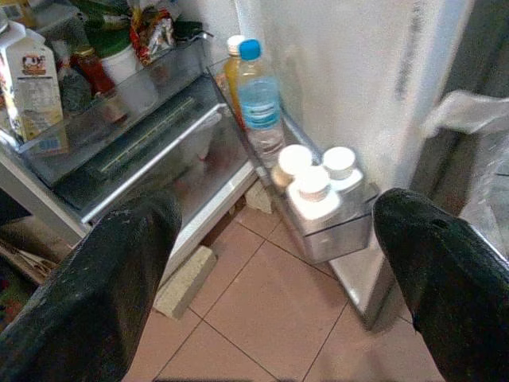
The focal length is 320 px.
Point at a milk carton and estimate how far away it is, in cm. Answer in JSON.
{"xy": [32, 83], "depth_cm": 53.2}
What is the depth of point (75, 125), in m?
0.607
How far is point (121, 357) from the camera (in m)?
0.065
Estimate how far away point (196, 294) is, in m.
0.864
